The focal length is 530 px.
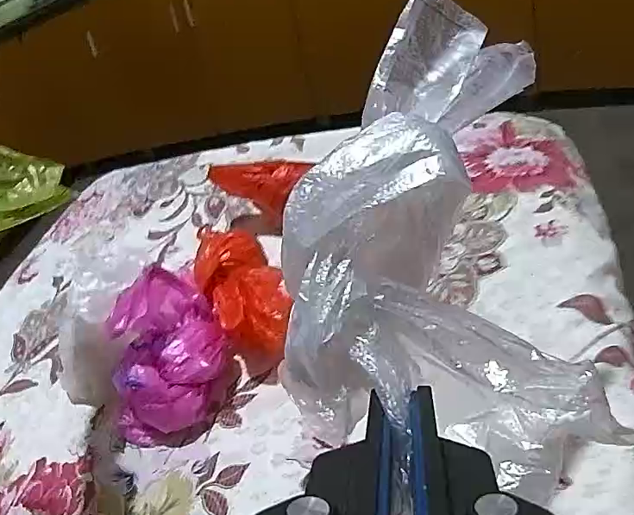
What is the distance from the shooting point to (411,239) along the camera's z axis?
12.3cm

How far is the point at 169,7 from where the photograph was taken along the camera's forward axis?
1653 mm

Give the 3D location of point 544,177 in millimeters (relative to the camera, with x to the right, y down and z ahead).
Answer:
(186, -68, 407)

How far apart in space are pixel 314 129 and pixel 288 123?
9.6 cm

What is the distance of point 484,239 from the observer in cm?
35.9

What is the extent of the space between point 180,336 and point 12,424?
170 millimetres

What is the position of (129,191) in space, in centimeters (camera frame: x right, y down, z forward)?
(-21.5, -7.4, 57.9)

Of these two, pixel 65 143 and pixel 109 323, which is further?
pixel 65 143

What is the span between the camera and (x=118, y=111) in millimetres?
1938

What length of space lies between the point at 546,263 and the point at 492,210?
0.078 metres

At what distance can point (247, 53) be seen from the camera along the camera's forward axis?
171.5cm

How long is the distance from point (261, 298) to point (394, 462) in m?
0.196

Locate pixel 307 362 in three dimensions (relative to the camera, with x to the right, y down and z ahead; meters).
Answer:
(-0.002, 0.023, 0.117)

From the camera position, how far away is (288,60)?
1710 millimetres

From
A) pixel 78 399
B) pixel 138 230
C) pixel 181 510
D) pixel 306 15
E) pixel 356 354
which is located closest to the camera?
pixel 356 354

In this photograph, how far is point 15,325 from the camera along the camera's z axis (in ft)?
1.427

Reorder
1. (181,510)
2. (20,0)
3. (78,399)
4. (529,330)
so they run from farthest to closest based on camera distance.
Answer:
(20,0) → (78,399) → (529,330) → (181,510)

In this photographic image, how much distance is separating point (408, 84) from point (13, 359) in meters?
0.403

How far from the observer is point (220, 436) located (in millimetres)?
282

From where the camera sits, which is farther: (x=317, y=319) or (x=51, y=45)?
(x=51, y=45)

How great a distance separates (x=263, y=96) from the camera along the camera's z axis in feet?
5.917

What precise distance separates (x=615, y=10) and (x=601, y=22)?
64 mm
